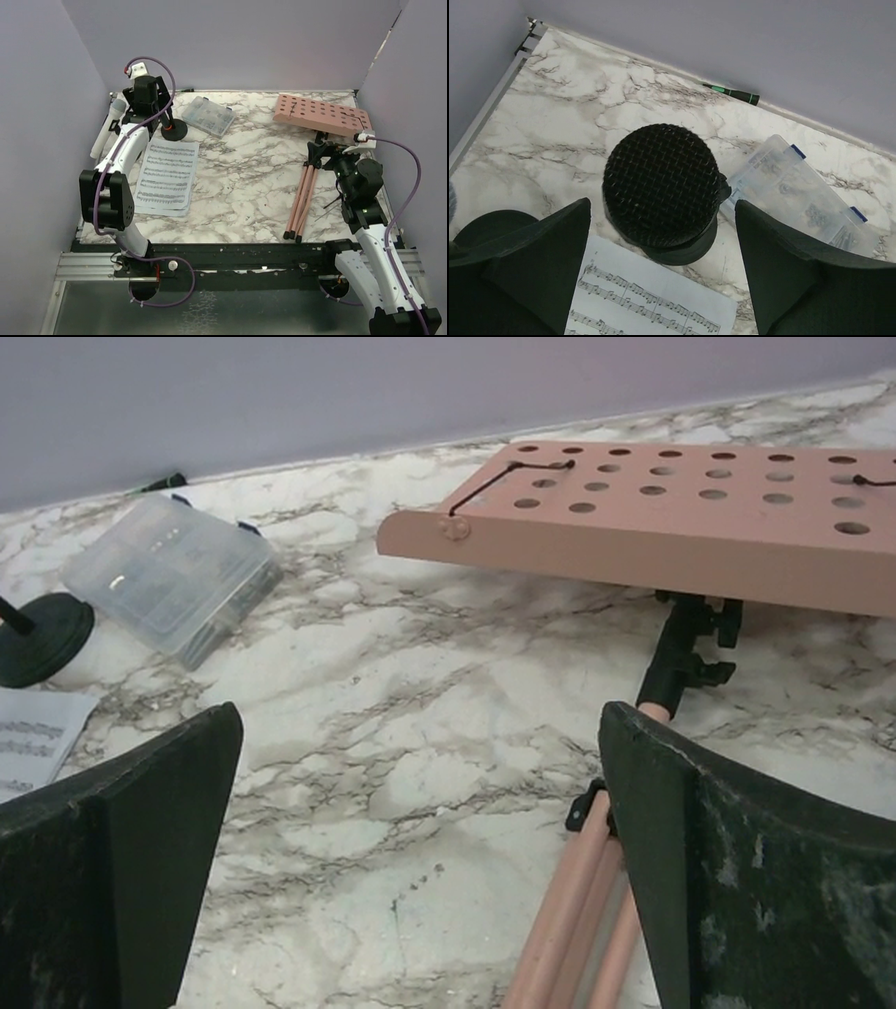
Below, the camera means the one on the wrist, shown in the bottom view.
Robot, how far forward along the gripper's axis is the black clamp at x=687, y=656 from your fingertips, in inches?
It's 6.1in.

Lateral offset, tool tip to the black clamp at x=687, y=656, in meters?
Roughly 0.160m right.

